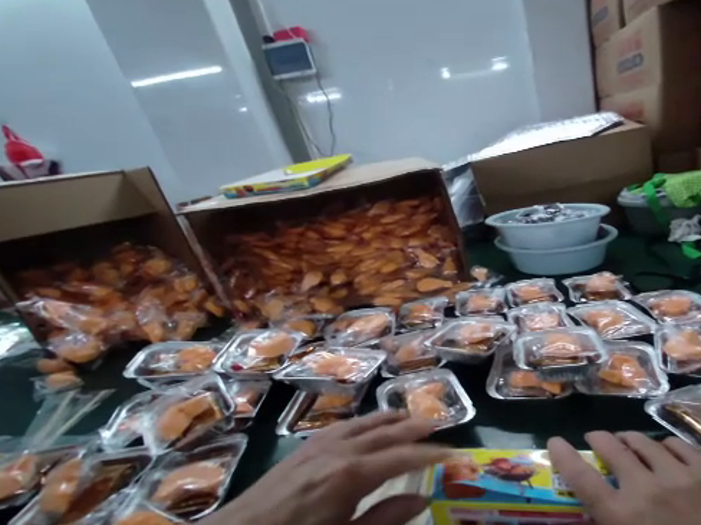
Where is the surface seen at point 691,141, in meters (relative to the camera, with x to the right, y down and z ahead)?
(0.951, -0.455, 1.101)

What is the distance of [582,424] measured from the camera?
496mm

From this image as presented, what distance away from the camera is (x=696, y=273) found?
0.736 metres

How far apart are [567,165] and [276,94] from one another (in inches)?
51.85

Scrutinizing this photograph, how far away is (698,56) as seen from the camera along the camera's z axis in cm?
99.6

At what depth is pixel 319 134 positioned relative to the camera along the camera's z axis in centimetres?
223.9

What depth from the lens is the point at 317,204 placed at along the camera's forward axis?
119.0 centimetres

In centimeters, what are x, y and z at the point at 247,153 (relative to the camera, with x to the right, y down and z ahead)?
(-43.0, -64.5, 215.6)

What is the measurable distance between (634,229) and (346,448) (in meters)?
1.251

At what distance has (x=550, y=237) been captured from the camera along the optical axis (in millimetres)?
873

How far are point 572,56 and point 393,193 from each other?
1238mm

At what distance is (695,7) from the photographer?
0.943 metres

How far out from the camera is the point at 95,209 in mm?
1147

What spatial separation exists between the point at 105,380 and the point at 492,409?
0.778 m

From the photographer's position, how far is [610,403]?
1.612 ft

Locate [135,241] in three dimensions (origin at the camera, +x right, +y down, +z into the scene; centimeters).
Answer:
(-56.0, -7.5, 137.9)
